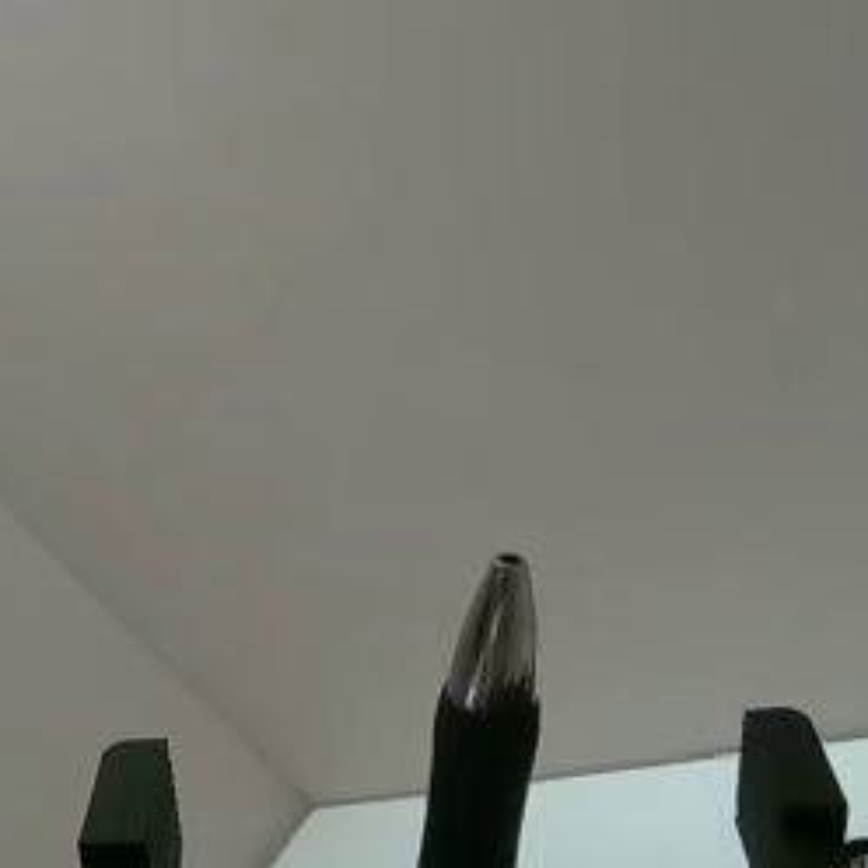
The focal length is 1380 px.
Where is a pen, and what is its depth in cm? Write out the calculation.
Location: (474, 838)
Edges: (427, 799), (521, 811)
Apparent size = √((521 − 427)² + (811 − 799)²) = 95 px
True size ≈ 1.0 cm
Depth = focal length × true size / apparent size = 1380 × 1.0 / 95 = 14.5 cm
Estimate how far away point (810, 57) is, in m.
0.360
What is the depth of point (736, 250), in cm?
41.7
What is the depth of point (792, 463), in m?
0.467
